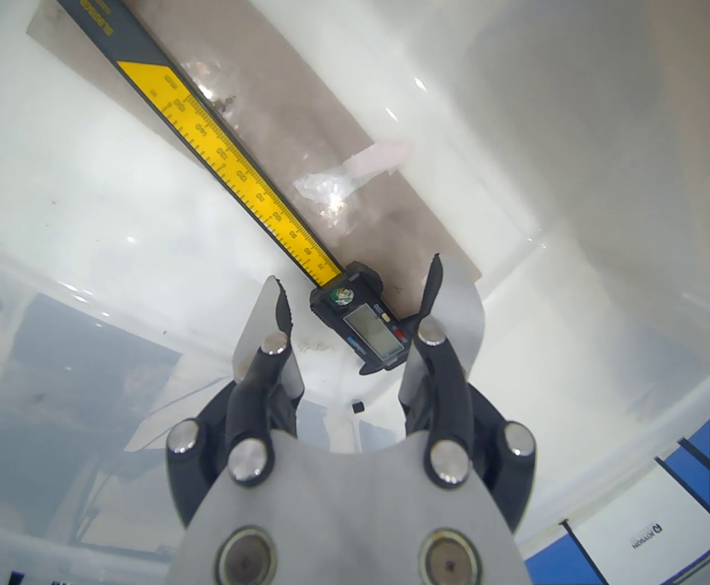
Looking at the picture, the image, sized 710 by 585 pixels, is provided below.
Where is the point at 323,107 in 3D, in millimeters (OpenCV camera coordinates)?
(-12, -69, 103)

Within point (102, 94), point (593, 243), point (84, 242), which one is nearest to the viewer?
point (102, 94)

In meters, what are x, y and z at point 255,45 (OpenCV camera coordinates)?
(-0.035, -0.085, 0.090)

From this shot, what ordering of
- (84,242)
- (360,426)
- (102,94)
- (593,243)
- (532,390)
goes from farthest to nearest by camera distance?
(532,390) → (360,426) → (593,243) → (84,242) → (102,94)

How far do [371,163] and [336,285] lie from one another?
0.056 metres

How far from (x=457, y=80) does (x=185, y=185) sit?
120 mm

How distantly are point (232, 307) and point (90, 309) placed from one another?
0.227 ft

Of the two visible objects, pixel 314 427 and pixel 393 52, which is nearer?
pixel 393 52

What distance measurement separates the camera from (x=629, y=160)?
13.6 cm

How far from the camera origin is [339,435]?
0.617 feet

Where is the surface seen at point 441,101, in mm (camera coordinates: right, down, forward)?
(37, -76, 108)

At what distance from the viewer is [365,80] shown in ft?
0.330

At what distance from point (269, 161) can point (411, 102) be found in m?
0.063

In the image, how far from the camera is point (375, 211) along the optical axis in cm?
12.6

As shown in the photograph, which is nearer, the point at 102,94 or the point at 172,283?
the point at 102,94

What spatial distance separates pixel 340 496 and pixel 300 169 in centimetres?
11.1

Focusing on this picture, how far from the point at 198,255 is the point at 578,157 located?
19.5 cm

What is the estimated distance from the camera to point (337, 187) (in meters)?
0.118

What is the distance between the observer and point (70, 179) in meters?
0.098

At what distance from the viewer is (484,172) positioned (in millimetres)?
126

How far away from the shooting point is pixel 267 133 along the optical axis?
0.340ft

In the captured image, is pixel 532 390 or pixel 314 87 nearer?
pixel 314 87

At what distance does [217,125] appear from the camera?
0.094 meters
